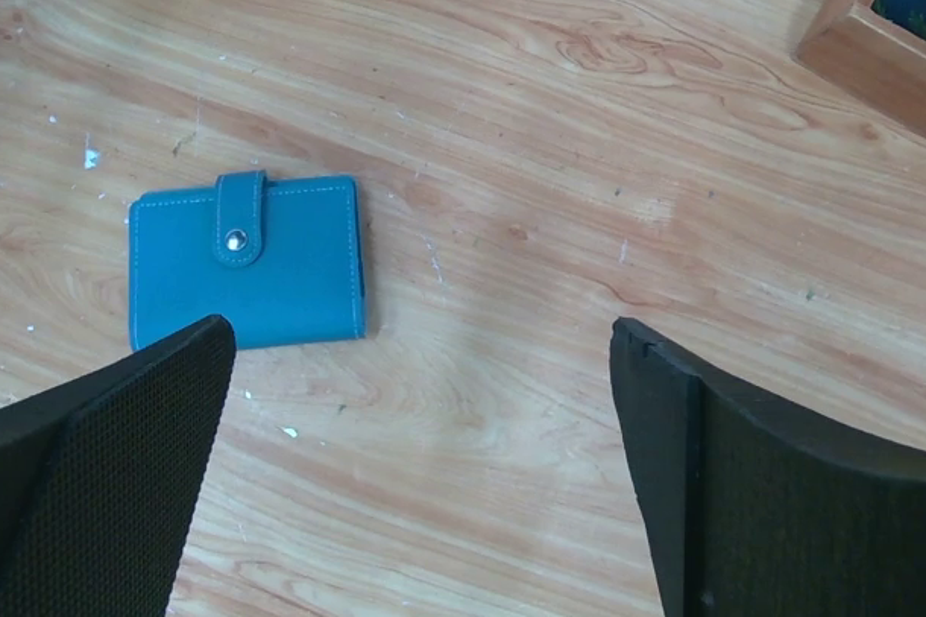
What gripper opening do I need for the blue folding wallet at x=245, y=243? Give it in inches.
Somewhere near 4.1 in.
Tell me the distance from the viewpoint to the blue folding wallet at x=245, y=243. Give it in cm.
29.0 cm, roughly.
